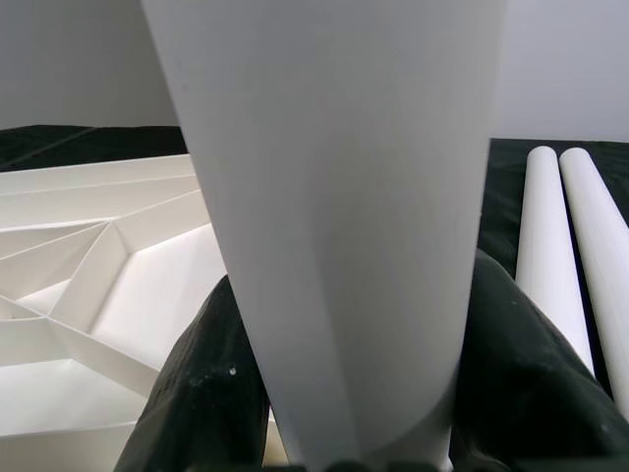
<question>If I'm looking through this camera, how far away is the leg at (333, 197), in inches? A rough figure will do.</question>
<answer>Around 2 in</answer>
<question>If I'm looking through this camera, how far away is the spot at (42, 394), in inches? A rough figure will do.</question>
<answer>Around 8 in</answer>
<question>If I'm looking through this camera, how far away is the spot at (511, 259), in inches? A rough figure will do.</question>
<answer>Around 11 in</answer>
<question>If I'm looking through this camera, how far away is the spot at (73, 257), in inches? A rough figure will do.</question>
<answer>Around 12 in</answer>
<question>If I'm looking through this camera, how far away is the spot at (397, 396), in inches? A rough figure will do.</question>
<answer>Around 2 in</answer>
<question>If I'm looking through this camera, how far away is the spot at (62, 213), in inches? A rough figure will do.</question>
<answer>Around 14 in</answer>
